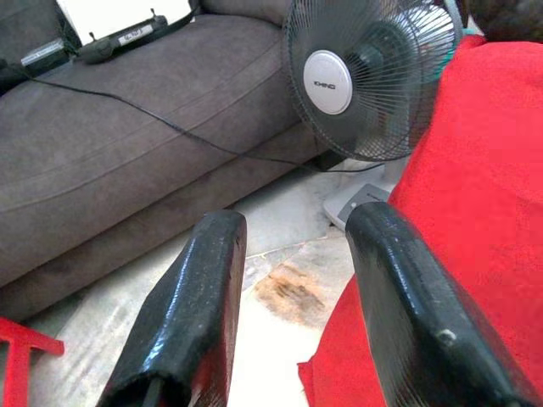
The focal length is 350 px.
Camera-to-surface at (x=224, y=291) range? Tell me briefly.
About 6.3 cm.
Camera-to-surface at (x=247, y=393) range? Tell me briefly.
About 63.9 cm.
Camera-to-surface at (x=482, y=204) range? Tell me briefly.
About 30.9 cm.
Camera-to-surface at (x=433, y=160) range? Tell me briefly.
About 35.5 cm.
